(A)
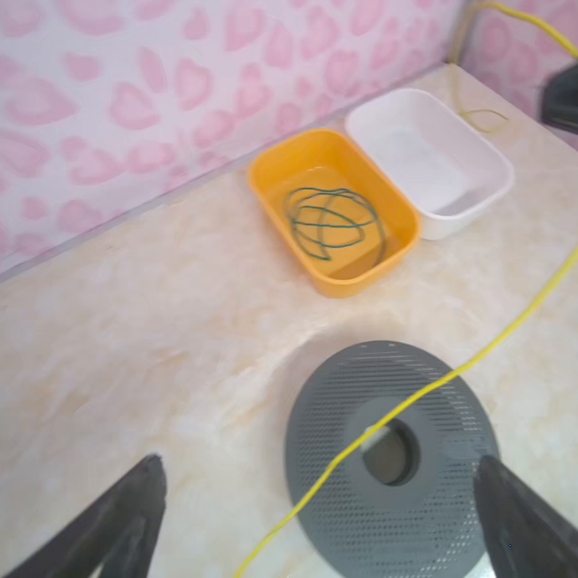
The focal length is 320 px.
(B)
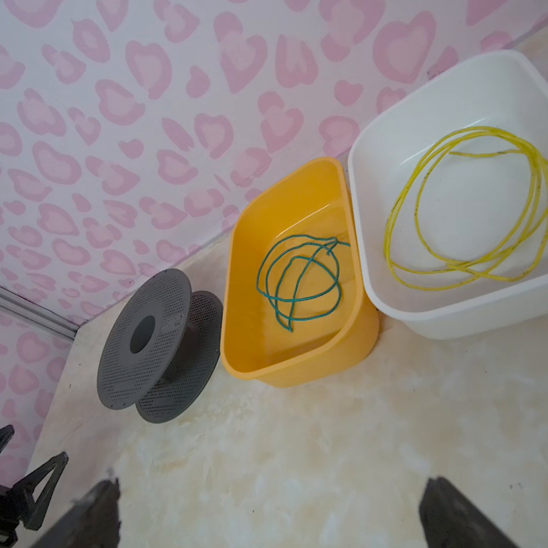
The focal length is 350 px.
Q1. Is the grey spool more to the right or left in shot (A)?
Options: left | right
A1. right

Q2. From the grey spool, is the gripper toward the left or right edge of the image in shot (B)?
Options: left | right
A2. right

